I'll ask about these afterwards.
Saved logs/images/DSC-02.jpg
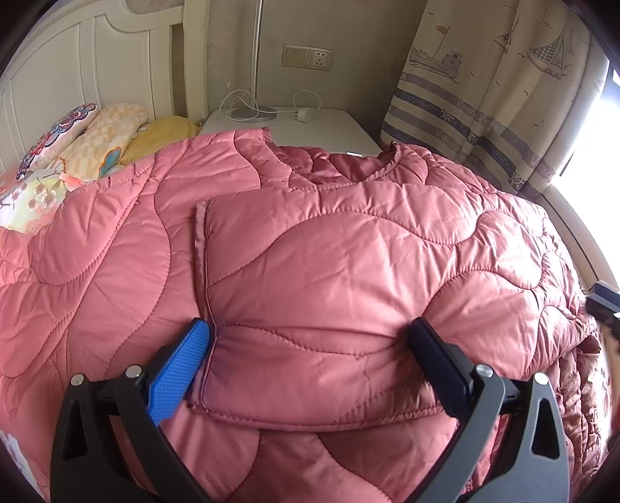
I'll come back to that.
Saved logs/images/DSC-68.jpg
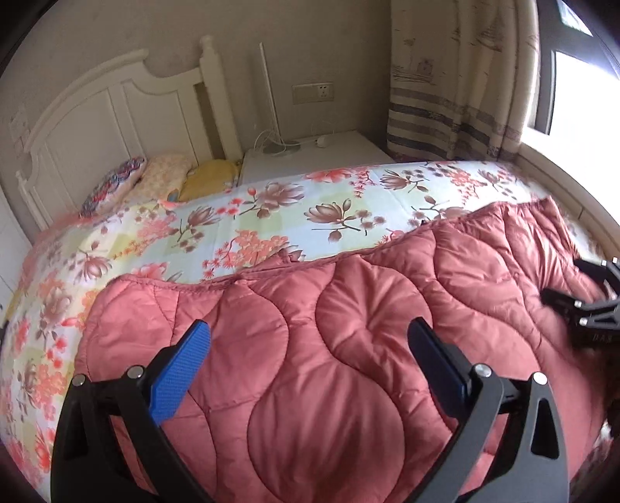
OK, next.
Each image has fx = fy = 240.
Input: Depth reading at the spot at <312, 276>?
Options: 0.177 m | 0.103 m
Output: 0.177 m
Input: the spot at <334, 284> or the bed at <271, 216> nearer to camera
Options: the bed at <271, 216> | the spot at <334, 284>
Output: the spot at <334, 284>
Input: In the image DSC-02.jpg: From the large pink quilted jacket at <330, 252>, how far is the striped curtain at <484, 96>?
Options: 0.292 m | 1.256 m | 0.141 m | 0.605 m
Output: 0.605 m
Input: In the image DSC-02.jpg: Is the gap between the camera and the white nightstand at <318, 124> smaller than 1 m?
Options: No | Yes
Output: Yes
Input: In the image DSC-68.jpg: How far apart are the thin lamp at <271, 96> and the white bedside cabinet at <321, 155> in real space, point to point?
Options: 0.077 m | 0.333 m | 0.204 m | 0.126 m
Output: 0.333 m
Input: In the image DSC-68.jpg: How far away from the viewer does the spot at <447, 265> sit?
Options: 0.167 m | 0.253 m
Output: 0.167 m
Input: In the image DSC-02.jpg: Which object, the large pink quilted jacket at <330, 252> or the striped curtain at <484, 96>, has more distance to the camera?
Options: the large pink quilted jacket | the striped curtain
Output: the striped curtain
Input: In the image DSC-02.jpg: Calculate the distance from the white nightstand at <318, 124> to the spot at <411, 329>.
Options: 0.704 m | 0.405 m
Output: 0.704 m
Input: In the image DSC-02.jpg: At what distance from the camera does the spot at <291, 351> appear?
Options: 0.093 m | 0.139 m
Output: 0.093 m
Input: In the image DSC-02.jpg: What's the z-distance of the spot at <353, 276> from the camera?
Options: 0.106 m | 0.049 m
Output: 0.106 m
